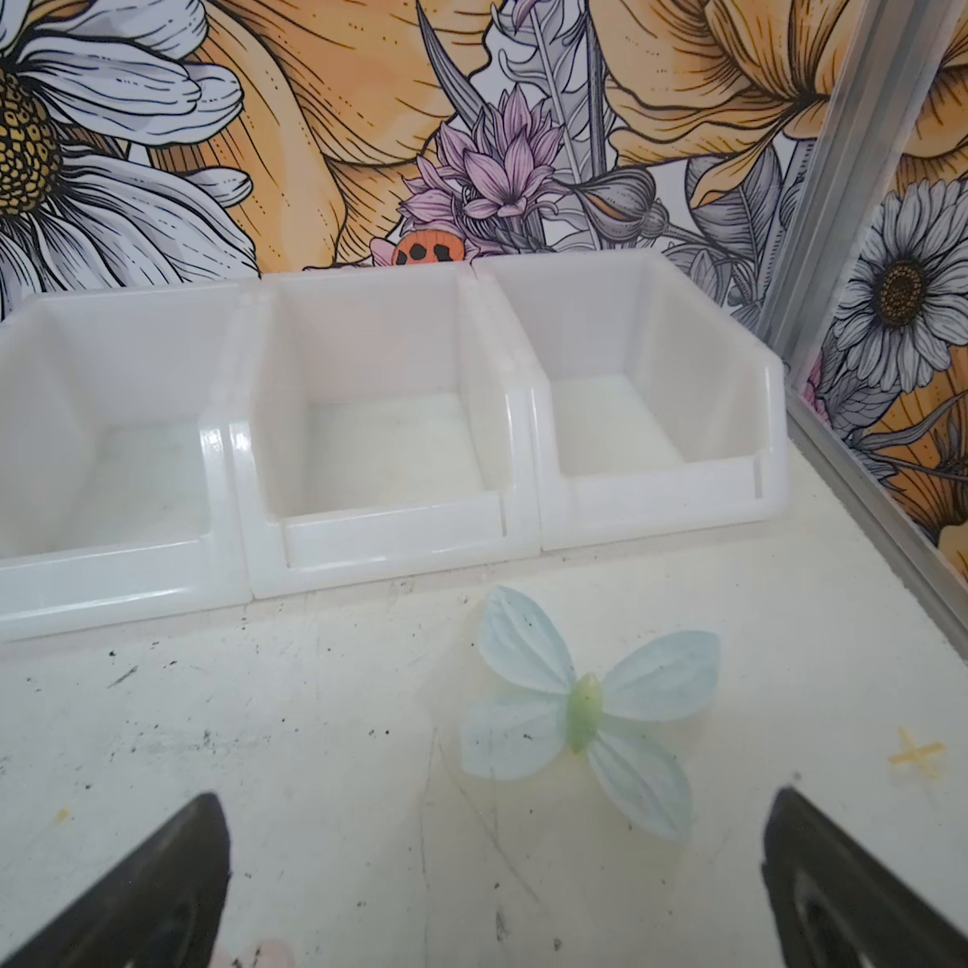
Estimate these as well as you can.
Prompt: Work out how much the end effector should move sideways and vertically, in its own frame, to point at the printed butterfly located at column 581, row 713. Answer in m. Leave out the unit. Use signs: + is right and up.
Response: (0.032, -0.077)

